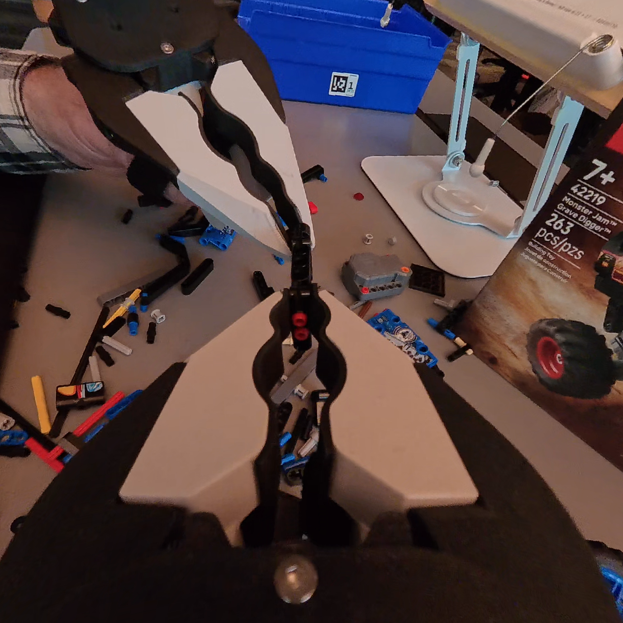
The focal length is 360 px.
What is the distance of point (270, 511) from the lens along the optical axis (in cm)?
18.7

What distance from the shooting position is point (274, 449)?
73 mm

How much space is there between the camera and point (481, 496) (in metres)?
0.06

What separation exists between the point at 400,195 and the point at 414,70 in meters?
0.26

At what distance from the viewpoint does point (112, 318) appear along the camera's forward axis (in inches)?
9.78

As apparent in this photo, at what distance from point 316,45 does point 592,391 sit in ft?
1.74

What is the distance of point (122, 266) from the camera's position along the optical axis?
288mm

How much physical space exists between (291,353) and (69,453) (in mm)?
142

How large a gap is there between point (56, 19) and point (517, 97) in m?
2.94

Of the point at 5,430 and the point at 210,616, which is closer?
the point at 210,616

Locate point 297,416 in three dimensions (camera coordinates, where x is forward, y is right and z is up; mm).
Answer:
(228, -9, -67)

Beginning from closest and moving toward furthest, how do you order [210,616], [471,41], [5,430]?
1. [210,616]
2. [5,430]
3. [471,41]

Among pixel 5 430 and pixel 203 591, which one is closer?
pixel 203 591

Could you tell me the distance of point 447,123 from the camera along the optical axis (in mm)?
610

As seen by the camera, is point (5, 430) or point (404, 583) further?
point (5, 430)

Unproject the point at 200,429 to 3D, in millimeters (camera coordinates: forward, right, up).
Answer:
(74, -23, -25)

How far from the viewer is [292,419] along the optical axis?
0.747ft

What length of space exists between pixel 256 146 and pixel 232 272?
5.44 inches

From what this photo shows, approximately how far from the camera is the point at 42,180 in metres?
0.33

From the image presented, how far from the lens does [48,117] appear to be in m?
0.24

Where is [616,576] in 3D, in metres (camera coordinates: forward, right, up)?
(0.176, 0.147, -0.129)

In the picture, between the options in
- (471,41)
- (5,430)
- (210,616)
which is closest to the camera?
(210,616)

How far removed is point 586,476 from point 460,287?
17.1 centimetres
